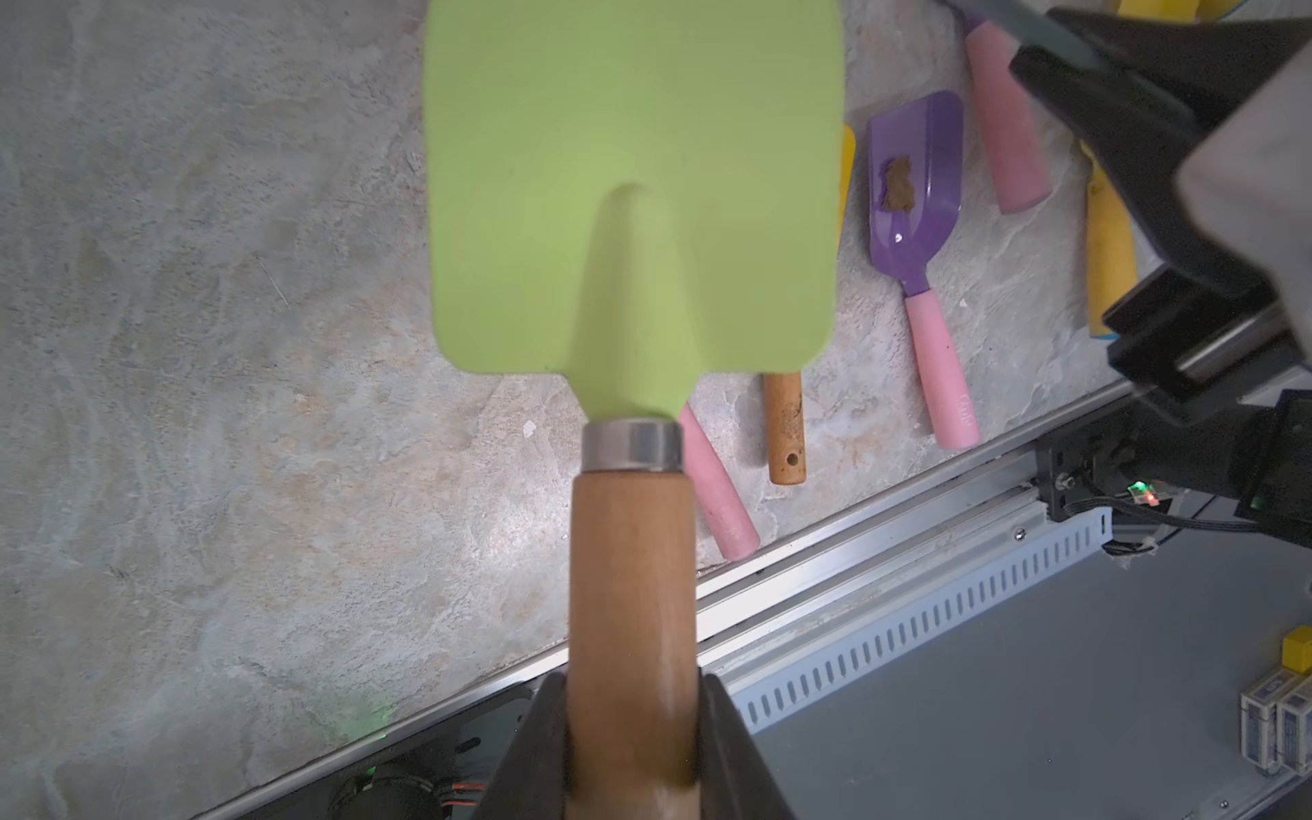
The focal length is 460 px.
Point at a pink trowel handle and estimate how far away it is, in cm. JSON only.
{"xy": [945, 388], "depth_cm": 30.2}
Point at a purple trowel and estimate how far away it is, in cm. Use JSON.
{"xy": [918, 132], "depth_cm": 26.8}
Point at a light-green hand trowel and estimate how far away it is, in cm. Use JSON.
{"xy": [635, 132], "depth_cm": 7.8}
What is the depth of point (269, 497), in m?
0.233
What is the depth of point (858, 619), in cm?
35.0
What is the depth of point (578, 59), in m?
0.076
